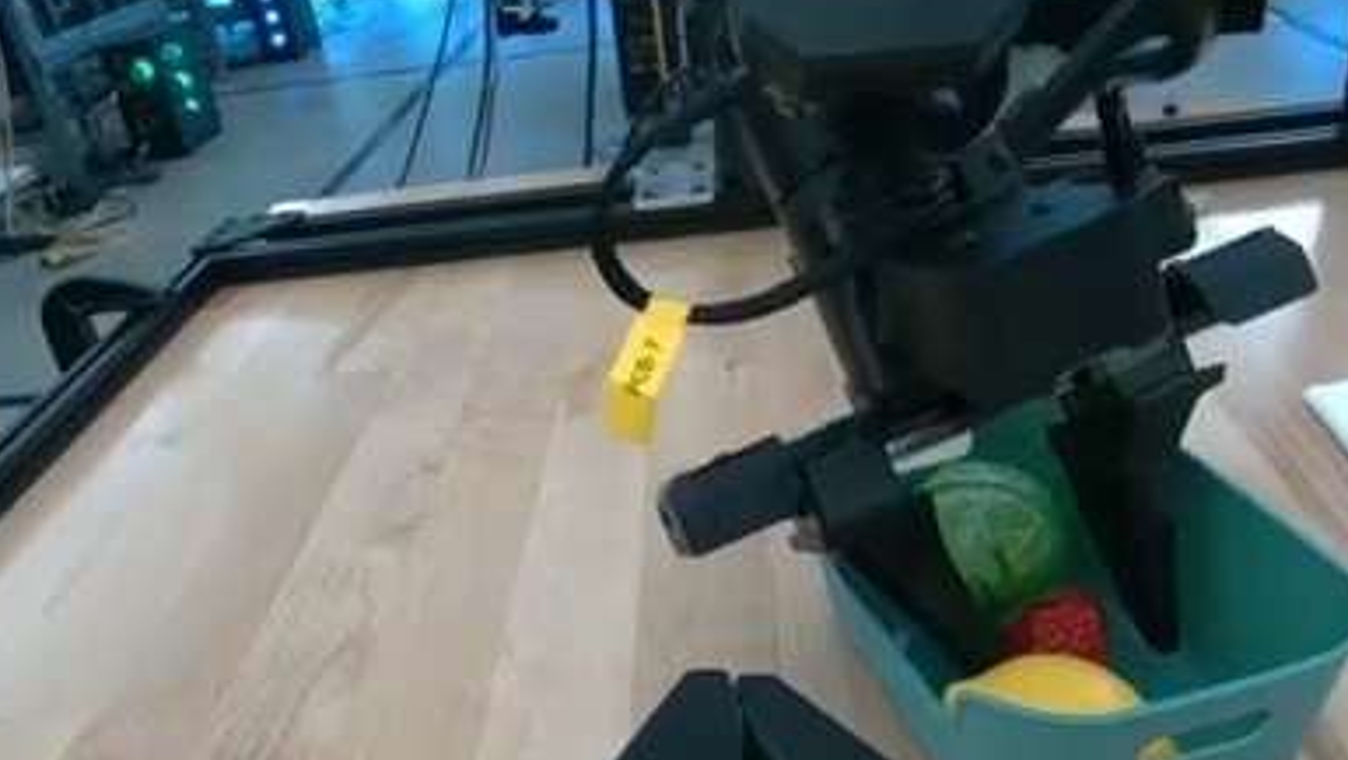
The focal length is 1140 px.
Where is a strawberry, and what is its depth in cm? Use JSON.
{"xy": [1062, 618], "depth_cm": 31.6}
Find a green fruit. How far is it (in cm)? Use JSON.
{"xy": [999, 520], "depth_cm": 32.2}
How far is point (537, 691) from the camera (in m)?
0.37
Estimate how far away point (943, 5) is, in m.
0.22
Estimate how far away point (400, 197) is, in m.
0.82
